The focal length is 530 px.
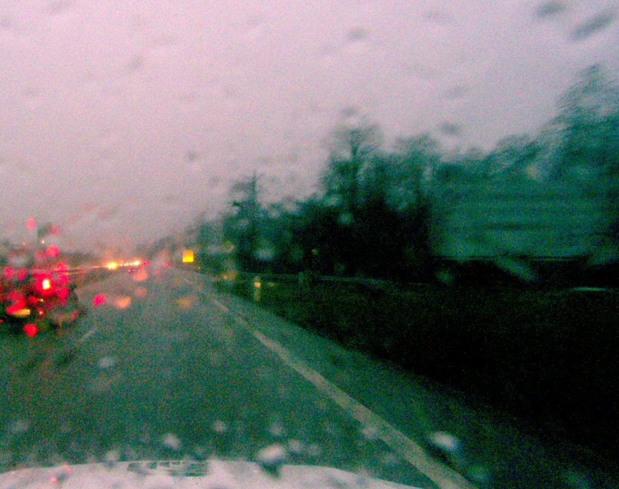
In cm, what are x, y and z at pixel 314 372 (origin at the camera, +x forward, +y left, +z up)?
(757, 0, -174)

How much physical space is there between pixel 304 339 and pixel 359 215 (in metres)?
2.68

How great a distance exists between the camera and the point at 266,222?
33276mm

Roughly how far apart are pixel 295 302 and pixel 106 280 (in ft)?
160

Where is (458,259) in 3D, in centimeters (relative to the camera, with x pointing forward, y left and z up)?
(1091, -254, -29)

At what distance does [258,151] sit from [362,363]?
2579cm

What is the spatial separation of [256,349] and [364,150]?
77.5ft

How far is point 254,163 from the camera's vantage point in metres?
33.0

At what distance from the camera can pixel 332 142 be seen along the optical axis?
11.1 meters

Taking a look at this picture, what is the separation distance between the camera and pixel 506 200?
36.3ft

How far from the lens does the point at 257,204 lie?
3321cm

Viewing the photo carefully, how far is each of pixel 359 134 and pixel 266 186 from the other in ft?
73.6

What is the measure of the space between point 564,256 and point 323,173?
4.44 metres

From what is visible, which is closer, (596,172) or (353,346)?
(353,346)

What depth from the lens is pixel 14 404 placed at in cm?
508

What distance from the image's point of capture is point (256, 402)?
5923mm

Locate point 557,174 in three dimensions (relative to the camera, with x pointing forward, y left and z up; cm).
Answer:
(1345, -502, 148)

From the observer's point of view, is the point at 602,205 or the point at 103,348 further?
the point at 602,205

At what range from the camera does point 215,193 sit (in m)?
32.8

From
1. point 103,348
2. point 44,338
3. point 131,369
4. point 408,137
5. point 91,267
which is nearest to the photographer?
point 131,369

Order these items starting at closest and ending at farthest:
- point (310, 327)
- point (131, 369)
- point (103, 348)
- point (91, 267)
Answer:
point (131, 369)
point (103, 348)
point (310, 327)
point (91, 267)

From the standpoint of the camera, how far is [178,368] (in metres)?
7.30

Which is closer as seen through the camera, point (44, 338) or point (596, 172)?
point (44, 338)
